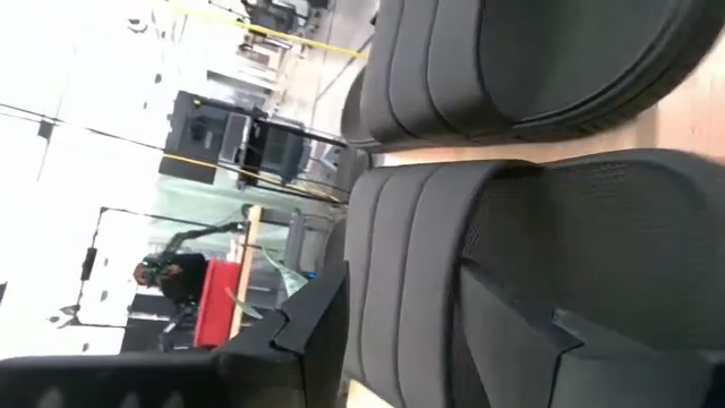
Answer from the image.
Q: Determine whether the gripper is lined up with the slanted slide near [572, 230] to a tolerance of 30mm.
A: no
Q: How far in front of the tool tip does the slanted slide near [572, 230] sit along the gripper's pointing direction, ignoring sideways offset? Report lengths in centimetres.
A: 2.1
